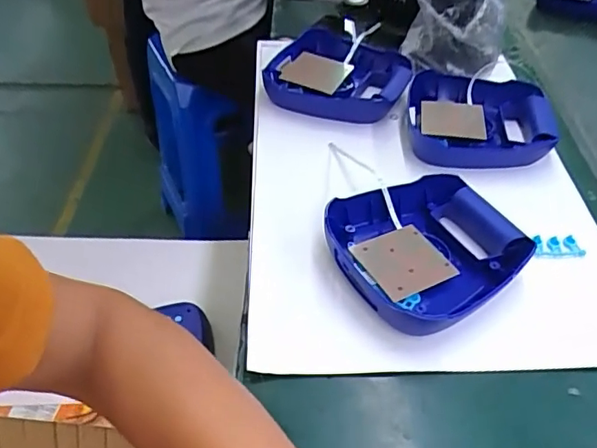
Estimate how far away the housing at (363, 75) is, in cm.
76.3
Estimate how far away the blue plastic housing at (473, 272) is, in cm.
53.6
